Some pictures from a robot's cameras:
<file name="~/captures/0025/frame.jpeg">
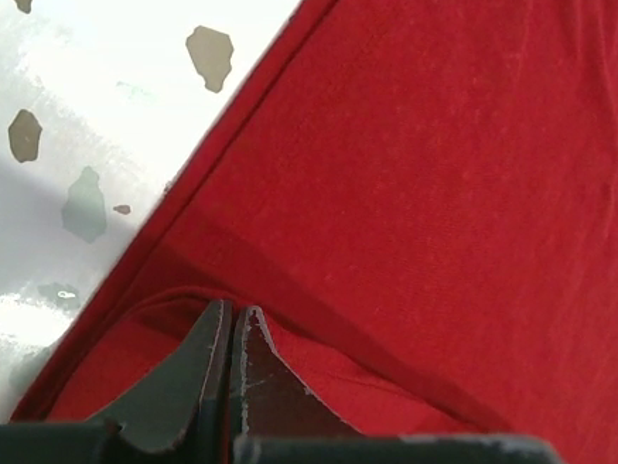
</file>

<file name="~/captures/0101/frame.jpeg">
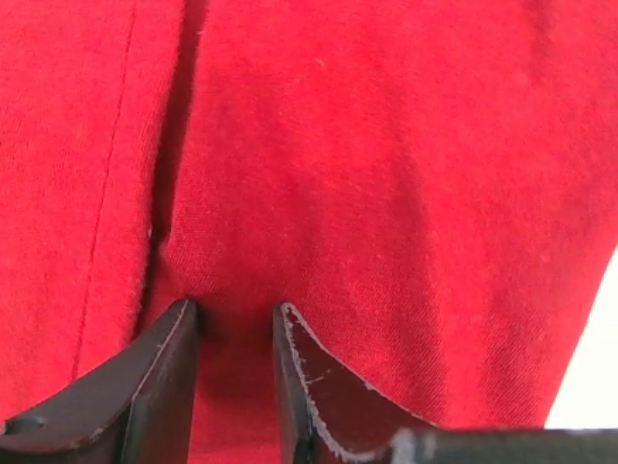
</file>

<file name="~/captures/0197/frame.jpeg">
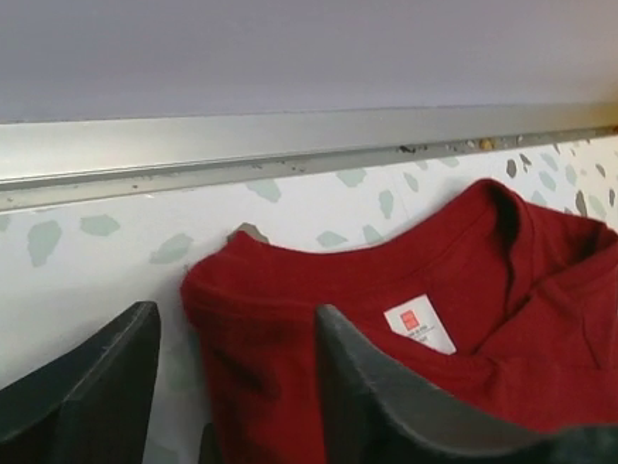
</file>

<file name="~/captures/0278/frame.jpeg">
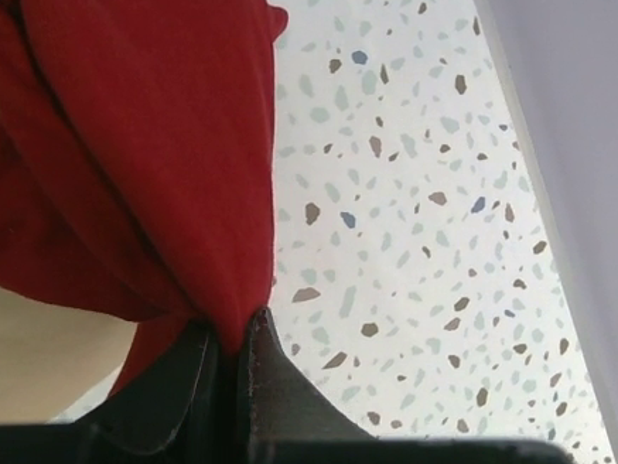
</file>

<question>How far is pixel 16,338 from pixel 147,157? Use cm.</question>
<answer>About 23.8 centimeters.</answer>
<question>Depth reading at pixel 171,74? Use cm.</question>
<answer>About 13.6 centimeters.</answer>
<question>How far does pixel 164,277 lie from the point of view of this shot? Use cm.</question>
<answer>About 12.6 centimeters.</answer>
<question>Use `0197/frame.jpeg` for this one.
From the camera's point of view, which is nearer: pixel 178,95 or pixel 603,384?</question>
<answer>Pixel 178,95.</answer>
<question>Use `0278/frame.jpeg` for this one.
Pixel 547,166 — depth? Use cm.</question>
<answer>About 60.8 centimeters.</answer>
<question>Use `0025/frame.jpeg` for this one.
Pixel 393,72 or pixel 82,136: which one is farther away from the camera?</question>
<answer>Pixel 393,72.</answer>
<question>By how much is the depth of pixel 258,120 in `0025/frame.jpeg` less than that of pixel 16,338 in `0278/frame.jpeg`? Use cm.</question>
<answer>12.6 centimeters.</answer>
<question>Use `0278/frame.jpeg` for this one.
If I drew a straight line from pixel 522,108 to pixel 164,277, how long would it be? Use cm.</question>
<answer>About 54.9 centimeters.</answer>
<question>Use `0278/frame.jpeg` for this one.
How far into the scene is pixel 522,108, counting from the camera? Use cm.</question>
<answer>About 59.1 centimeters.</answer>
